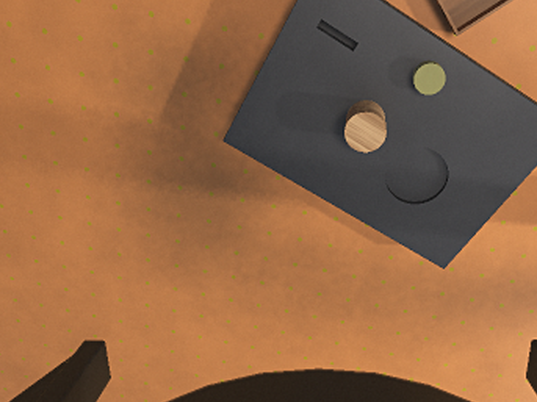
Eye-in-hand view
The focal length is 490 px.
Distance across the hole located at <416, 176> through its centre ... 2.0 inches
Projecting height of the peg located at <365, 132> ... 1.3 inches
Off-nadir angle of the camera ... 28 degrees
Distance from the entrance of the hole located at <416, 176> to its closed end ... 0.2 inches
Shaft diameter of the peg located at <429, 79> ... 0.9 inches
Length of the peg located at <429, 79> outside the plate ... 0.5 inches
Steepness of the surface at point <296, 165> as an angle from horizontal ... 0 degrees
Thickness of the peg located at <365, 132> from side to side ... 1.2 inches
